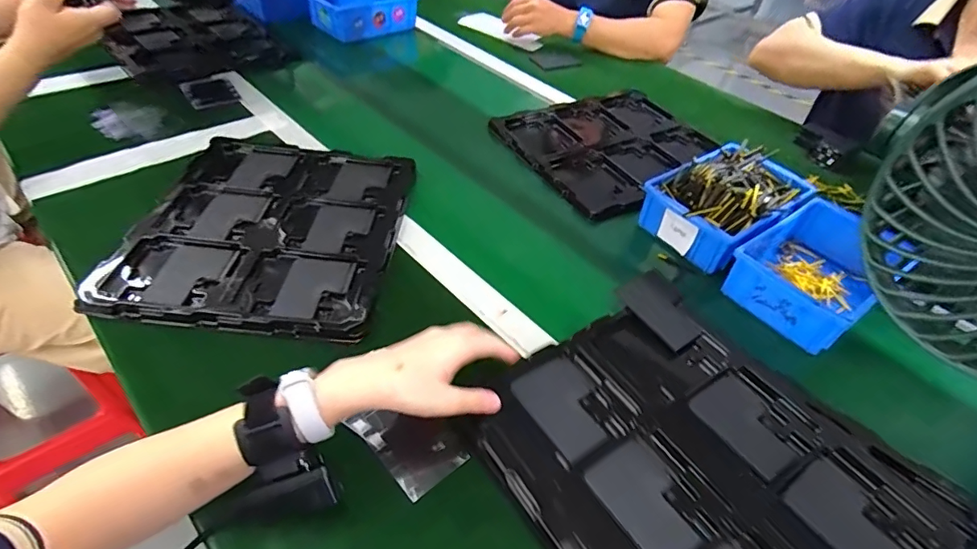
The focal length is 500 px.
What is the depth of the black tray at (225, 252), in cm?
59.4
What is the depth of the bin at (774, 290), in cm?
59.0
